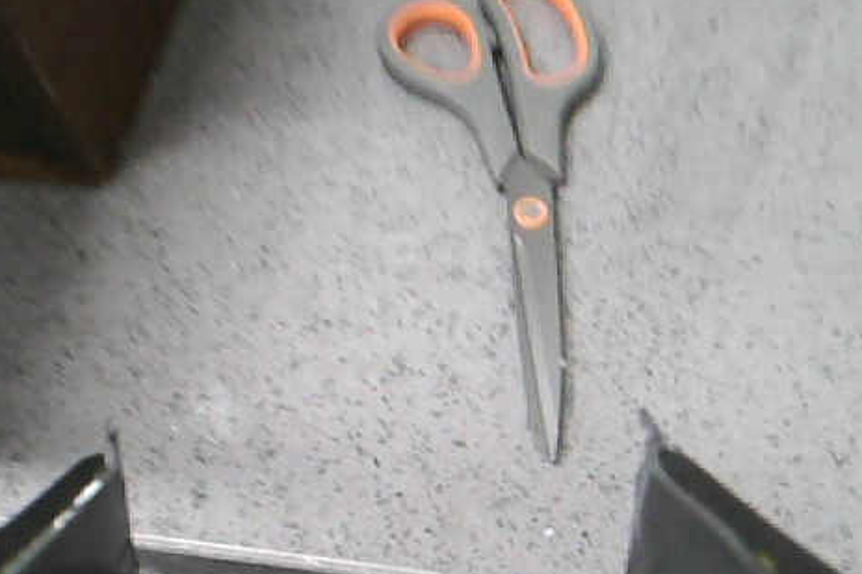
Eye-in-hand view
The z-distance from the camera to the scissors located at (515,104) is 0.32 metres.
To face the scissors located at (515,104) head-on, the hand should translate 0.05 metres right and 0.01 metres up.
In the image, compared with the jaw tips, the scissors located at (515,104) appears higher.
